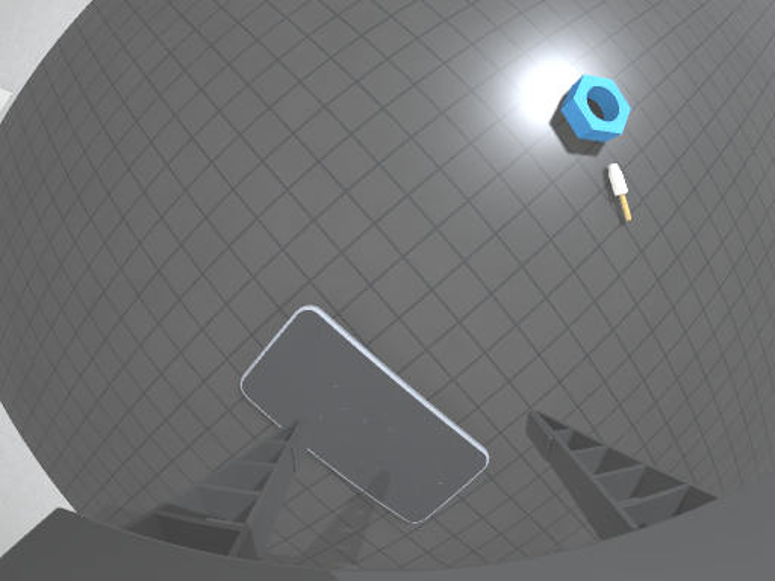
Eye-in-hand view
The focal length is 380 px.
Along where the gripper points, the separation between its tips and the phone is 8.8 centimetres.
Along where the gripper points, the separation between its tips and the plug is 9.0 centimetres.
Along where the gripper points, the separation between its tips and the nut is 9.2 centimetres.
Along where the gripper points, the separation between its tips and the spot at pixel (603, 115) is 10.0 centimetres.
